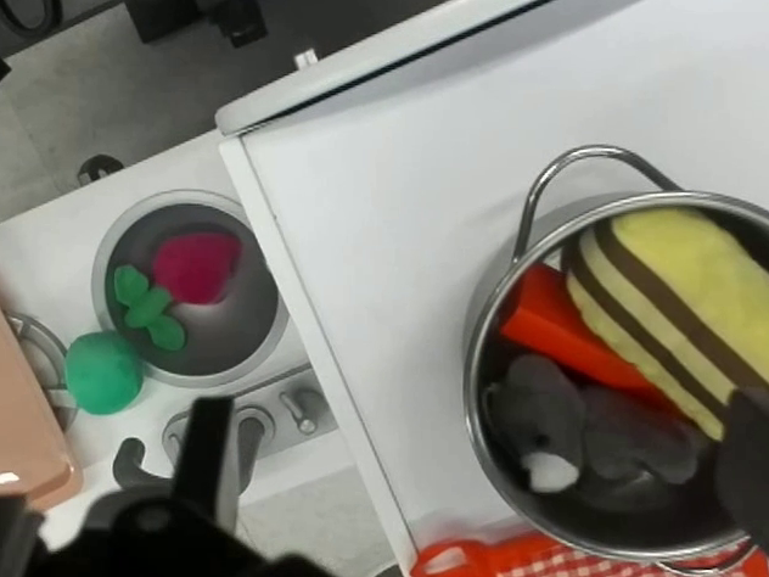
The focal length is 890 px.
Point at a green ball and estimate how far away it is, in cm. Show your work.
Position in the image: (105, 377)
Edge pixels: (83, 335), (120, 409)
Span in the image = √((120 − 83)² + (409 − 335)²) = 83 px
True span ≈ 6.6 cm
Distance from the camera = focal length × true span ÷ span in the image = 890 × 6.6 ÷ 83 = 70.8 cm
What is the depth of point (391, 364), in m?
0.340
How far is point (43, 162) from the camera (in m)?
1.162
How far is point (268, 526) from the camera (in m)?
1.233
